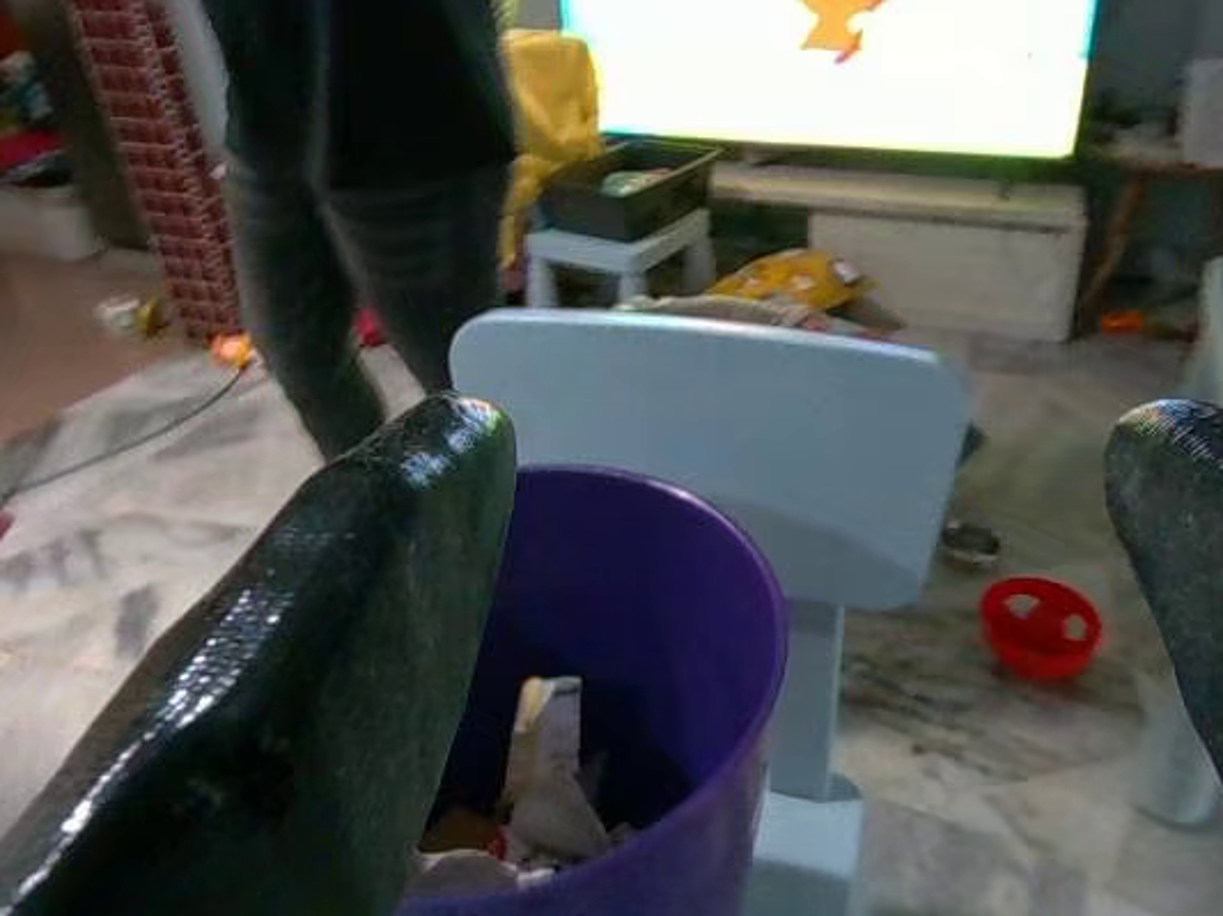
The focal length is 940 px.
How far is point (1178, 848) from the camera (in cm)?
95.8
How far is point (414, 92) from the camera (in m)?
0.867
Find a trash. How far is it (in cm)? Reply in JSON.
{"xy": [535, 786], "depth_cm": 56.5}
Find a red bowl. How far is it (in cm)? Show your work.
Location: (1040, 623)
Edges: (983, 631), (1102, 631)
Apparent size = 1102 - 983 = 119 px
Physical size ~ 14.3 cm
Depth = focal length * physical size / apparent size = 940 * 14.3 / 119 = 113.0 cm
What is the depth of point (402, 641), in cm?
6.8
